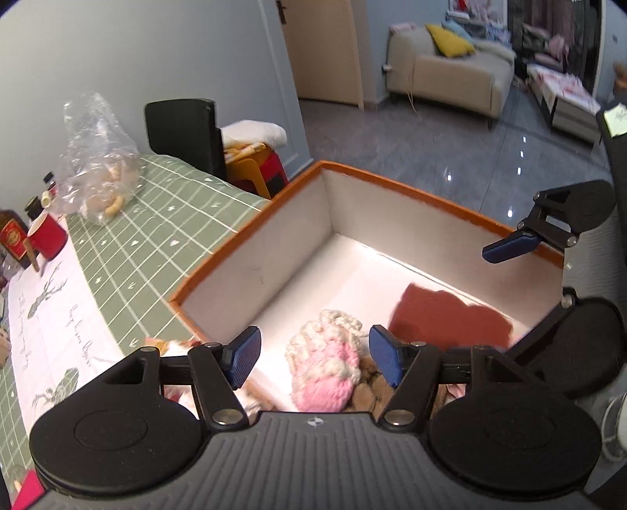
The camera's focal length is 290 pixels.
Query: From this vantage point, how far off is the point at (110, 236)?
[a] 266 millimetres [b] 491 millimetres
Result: [b]
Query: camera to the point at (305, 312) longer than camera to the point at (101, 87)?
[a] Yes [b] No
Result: [b]
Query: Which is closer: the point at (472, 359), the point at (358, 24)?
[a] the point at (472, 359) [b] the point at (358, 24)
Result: [a]
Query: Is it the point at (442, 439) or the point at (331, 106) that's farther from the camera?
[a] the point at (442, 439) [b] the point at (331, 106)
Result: [b]
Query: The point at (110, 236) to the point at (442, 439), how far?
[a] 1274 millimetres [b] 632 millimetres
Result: [b]
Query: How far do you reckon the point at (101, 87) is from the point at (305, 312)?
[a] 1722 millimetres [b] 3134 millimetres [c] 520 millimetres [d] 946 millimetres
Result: [d]
